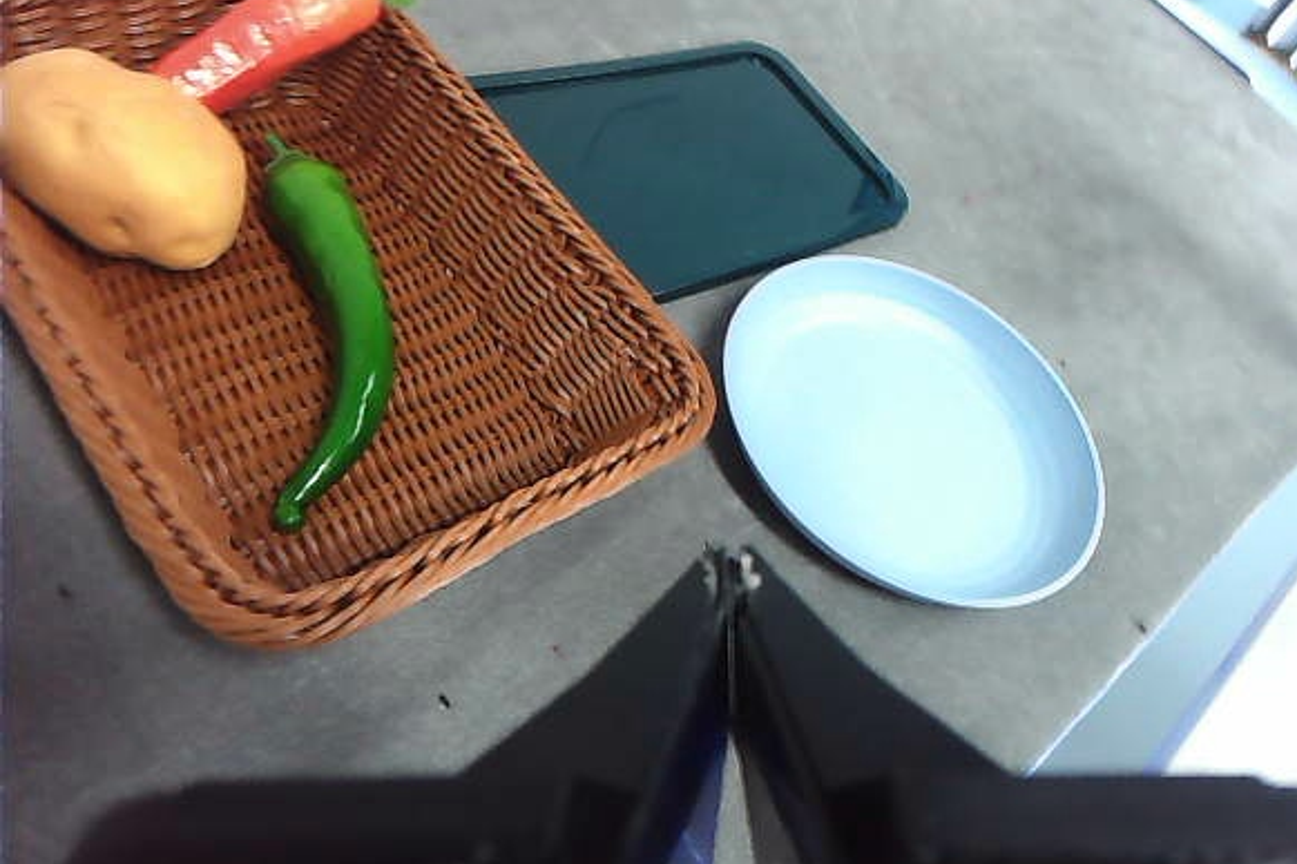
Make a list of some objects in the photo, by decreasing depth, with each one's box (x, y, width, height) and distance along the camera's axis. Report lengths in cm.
dark green tray: [469, 42, 437, 257]; 56.5 cm
light blue plate: [723, 257, 382, 350]; 50.2 cm
green chili pepper: [268, 134, 127, 397]; 39.5 cm
yellow potato: [0, 49, 246, 221]; 35.2 cm

